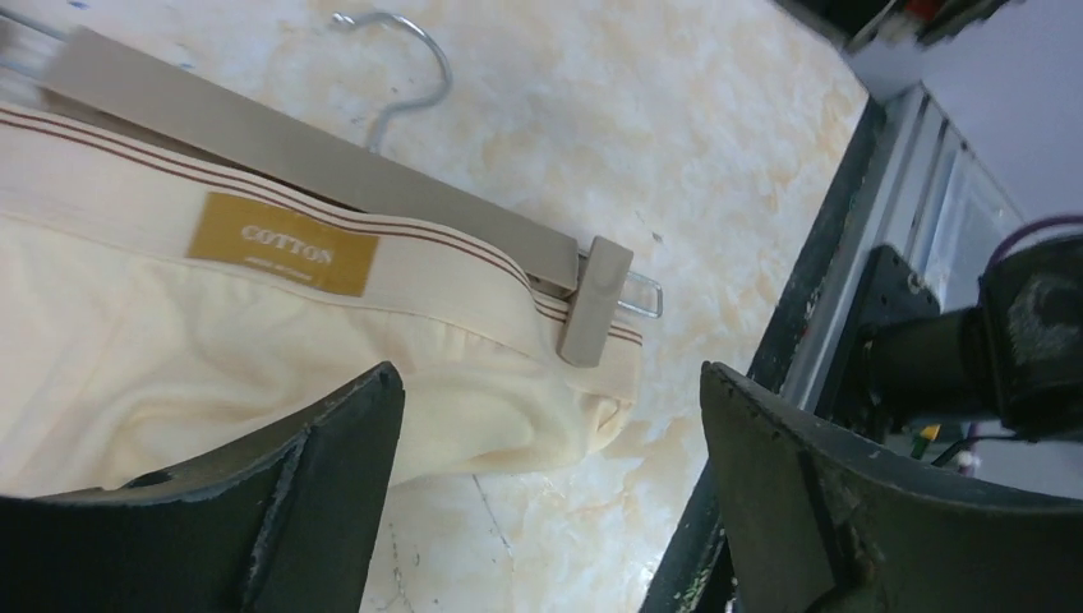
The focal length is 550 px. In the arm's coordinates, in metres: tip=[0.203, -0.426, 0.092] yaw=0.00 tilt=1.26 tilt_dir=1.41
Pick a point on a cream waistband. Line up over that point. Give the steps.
Cream waistband: at (92, 184)
Spot straight below the gripper: (487, 407)
Offset right in the picture ≈ -0.129 m
Offset up in the picture ≈ 0.061 m
Picture right, in the arm's axes = (cos(yaw), sin(yaw)) = (cos(0.00), sin(0.00)) = (1.000, 0.000)
Picture up, in the arm's axes = (-sin(yaw), cos(yaw)) = (0.000, 1.000)
Move = offset right × picture right + offset up × picture up = -0.129 × (1.000, 0.000) + 0.061 × (0.000, 1.000) = (-0.129, 0.061) m
New position = tip + move = (0.203, -0.426) + (-0.129, 0.061) = (0.074, -0.365) m
Distance to move = √((-0.129)² + 0.061²) = 0.143 m
Lined up to begin with (within 0.02 m)? 0.143 ≥ 0.02, so no
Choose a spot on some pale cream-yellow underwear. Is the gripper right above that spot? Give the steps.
Pale cream-yellow underwear: at (208, 294)
Spot straight below the gripper: (487, 407)
Offset right in the picture ≈ -0.090 m
Offset up in the picture ≈ 0.029 m
Picture right, in the arm's axes = (cos(yaw), sin(yaw)) = (cos(0.00), sin(0.00)) = (1.000, 0.000)
Picture up, in the arm's axes = (-sin(yaw), cos(yaw)) = (0.000, 1.000)
Move = offset right × picture right + offset up × picture up = -0.090 × (1.000, 0.000) + 0.029 × (0.000, 1.000) = (-0.090, 0.029) m
New position = tip + move = (0.203, -0.426) + (-0.090, 0.029) = (0.113, -0.397) m
Distance to move = √((-0.090)² + 0.029²) = 0.095 m
Lined up (within 0.02 m)? 0.095 ≥ 0.02, so no
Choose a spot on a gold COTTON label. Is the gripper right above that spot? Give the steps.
Gold COTTON label: at (253, 235)
Spot straight below the gripper: (487, 407)
Offset right in the picture ≈ -0.081 m
Offset up in the picture ≈ 0.047 m
Picture right, in the arm's axes = (cos(yaw), sin(yaw)) = (cos(0.00), sin(0.00)) = (1.000, 0.000)
Picture up, in the arm's axes = (-sin(yaw), cos(yaw)) = (0.000, 1.000)
Move = offset right × picture right + offset up × picture up = -0.081 × (1.000, 0.000) + 0.047 × (0.000, 1.000) = (-0.081, 0.047) m
New position = tip + move = (0.203, -0.426) + (-0.081, 0.047) = (0.122, -0.379) m
Distance to move = √((-0.081)² + 0.047²) = 0.094 m
Lined up (within 0.02 m)? 0.094 ≥ 0.02, so no
